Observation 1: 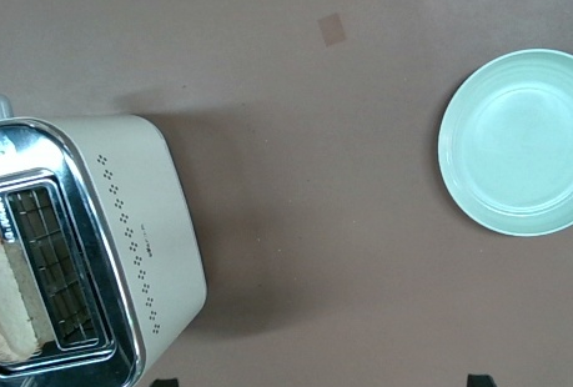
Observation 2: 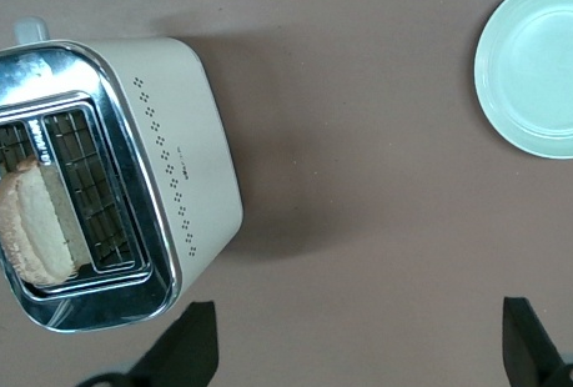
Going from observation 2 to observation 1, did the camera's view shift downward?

no

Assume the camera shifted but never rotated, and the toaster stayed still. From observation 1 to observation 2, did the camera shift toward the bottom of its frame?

yes

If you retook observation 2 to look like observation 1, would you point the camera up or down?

up

